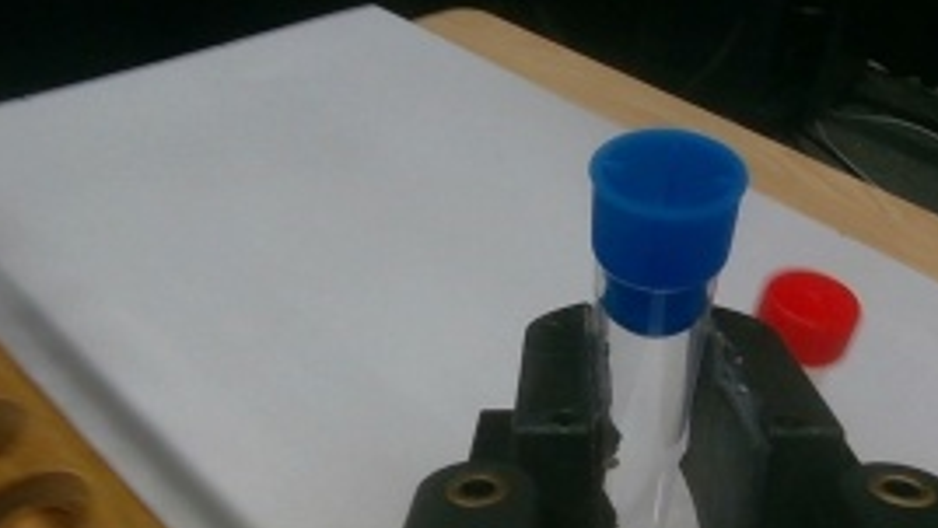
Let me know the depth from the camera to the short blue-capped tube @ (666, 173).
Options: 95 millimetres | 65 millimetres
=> 65 millimetres
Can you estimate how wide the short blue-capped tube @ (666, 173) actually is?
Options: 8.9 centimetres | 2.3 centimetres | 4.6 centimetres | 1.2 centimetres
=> 1.2 centimetres
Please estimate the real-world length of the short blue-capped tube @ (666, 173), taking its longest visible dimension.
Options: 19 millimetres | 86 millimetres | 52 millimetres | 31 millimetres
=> 19 millimetres
